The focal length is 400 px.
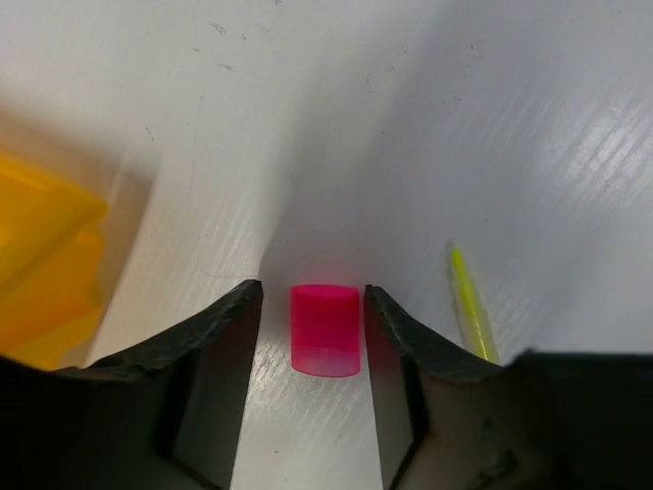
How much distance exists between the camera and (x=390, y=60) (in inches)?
5.45

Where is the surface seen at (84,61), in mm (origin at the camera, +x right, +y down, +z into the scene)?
(-92, -71, 151)

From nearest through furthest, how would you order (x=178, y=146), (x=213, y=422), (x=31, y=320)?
1. (x=213, y=422)
2. (x=31, y=320)
3. (x=178, y=146)

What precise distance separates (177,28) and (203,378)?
0.419 feet

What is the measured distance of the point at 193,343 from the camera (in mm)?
88

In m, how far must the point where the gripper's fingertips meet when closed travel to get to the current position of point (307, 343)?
0.02

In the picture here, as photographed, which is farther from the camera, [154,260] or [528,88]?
[154,260]

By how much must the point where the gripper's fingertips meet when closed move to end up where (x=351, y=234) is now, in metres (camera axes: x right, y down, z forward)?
(0.015, -0.022, 0.001)

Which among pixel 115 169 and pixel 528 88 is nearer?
pixel 528 88

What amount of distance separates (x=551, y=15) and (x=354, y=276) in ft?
0.36

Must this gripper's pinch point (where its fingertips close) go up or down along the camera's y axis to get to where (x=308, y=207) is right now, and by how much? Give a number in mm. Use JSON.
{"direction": "up", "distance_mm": 32}

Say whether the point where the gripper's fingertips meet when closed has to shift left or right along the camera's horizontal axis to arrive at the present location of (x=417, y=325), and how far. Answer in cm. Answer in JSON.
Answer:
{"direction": "right", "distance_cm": 3.0}

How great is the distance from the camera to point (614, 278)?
0.466ft

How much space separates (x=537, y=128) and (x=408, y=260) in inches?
2.50

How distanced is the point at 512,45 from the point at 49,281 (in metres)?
0.17

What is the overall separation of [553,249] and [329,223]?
81 millimetres

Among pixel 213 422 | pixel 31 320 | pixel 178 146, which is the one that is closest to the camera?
pixel 213 422

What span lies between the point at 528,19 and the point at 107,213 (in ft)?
0.55

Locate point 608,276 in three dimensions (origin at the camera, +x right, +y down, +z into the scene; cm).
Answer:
(10.1, 1.0, 14.2)

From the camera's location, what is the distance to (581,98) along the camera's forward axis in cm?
13.4

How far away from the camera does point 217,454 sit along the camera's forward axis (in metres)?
0.09

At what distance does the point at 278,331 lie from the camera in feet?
0.52

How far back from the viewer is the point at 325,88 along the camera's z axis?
142 millimetres

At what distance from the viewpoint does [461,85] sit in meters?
0.14

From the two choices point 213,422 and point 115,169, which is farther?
point 115,169

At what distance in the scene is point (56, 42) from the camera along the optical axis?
0.15m

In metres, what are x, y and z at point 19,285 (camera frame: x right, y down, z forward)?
(-0.089, 0.011, 0.114)
